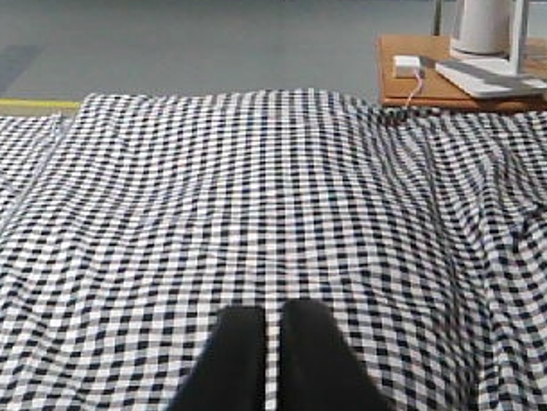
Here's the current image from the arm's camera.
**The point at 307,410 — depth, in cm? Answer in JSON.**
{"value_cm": 9.9}

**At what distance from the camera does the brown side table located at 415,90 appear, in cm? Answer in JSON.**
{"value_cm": 172.2}

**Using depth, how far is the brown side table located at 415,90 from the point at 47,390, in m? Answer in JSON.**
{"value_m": 1.136}

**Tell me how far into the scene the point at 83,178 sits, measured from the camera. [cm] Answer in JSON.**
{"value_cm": 125.6}

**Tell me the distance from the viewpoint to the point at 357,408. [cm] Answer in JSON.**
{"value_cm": 9.9}

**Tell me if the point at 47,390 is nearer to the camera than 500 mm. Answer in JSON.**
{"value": false}

